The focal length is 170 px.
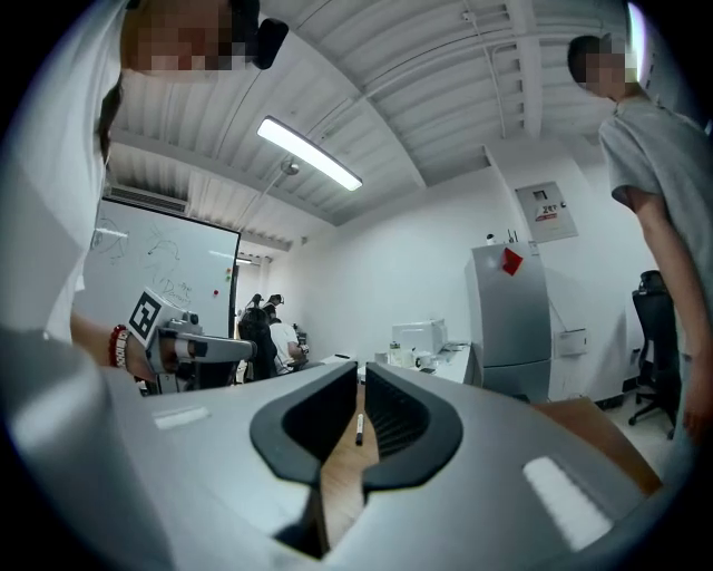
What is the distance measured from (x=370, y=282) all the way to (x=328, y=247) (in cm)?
130.3

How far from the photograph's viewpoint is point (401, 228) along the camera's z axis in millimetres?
2225

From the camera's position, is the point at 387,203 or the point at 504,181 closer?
the point at 504,181

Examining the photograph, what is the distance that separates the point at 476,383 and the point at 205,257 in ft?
7.613

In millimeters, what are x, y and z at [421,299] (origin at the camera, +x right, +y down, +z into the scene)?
(721, 200, 1896)

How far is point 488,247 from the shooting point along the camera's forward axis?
3.411ft

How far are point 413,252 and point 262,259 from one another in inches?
195.35

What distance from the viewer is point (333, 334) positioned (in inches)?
107.30

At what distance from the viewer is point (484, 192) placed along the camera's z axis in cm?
156.8

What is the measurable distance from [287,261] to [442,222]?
12.370ft

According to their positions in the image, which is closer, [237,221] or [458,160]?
[458,160]

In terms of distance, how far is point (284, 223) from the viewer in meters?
3.307

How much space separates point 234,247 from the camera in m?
1.101

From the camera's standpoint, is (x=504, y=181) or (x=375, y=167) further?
(x=375, y=167)

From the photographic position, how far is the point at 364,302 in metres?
2.427

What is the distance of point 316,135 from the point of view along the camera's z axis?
1.457 meters

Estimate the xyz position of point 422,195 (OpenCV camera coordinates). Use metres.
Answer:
(0.860, -1.187, 2.083)

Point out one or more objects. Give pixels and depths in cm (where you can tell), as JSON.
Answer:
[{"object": "thin slit", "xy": [361, 368]}, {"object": "marker", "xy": [360, 428], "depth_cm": 42.1}]
